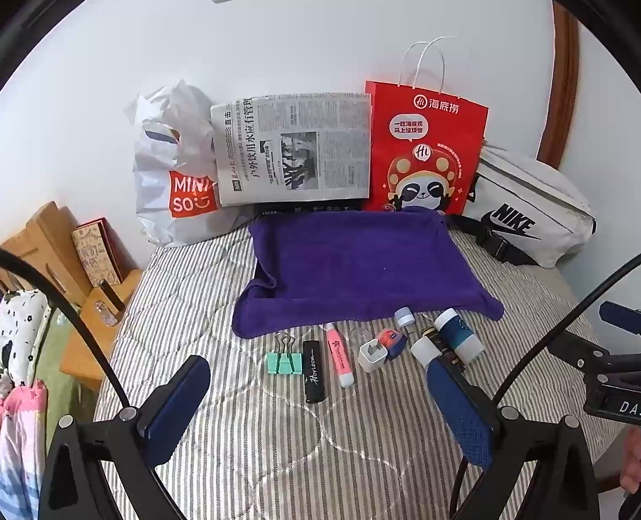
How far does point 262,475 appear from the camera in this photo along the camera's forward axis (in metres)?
0.191

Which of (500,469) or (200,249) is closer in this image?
(500,469)

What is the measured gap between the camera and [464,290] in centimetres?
33.4

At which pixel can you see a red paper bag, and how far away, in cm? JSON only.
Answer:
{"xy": [425, 151], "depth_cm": 42.6}

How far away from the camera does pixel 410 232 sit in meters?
0.477

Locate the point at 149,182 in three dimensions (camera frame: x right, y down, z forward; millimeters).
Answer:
(-300, -145, 374)

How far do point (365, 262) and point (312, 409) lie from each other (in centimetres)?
24.8

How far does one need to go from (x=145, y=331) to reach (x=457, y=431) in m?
0.410

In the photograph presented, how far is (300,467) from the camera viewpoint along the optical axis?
0.201m

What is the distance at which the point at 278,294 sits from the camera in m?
0.371

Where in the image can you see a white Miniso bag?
[175,171]

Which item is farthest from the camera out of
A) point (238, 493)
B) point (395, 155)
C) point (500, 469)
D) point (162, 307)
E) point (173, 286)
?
point (395, 155)

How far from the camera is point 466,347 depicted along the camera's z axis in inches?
10.76

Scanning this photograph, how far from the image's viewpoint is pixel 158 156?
301mm

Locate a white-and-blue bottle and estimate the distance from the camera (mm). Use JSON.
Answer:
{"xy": [458, 334], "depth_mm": 287}

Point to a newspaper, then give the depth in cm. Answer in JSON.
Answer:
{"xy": [293, 148], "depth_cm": 41.7}

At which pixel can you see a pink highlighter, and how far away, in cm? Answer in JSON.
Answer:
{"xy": [339, 353], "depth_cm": 29.4}

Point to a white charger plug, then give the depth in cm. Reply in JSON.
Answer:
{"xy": [372, 356], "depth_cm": 27.4}

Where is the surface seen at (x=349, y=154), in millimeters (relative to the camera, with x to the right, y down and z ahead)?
(51, -186, 428)

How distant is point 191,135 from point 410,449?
1.607ft

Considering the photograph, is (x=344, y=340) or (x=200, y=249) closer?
(x=344, y=340)

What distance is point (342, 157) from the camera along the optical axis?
1.413 ft

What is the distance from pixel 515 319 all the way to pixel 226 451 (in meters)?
0.455
